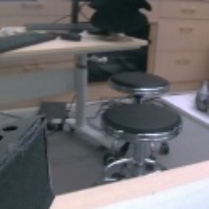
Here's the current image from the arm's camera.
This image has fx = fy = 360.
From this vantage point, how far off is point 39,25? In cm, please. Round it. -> Somewhere near 191 cm.
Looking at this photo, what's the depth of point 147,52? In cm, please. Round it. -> It's roughly 297 cm from the lens.
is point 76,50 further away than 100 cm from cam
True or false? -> True.
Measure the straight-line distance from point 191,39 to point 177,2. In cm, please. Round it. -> About 34 cm, straight-line.
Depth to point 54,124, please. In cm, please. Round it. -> Estimated at 229 cm.
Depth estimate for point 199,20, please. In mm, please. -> Around 3061 mm.
